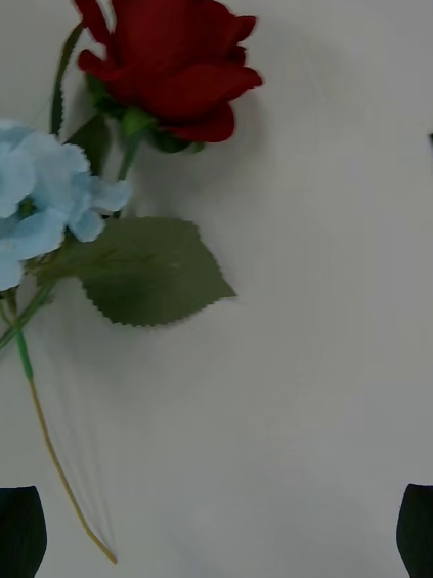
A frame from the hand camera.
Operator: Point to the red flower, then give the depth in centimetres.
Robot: [171, 58], 17.1 cm
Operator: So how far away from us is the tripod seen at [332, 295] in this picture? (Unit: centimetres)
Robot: not in this picture
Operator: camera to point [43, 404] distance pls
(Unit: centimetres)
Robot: 27.4 cm
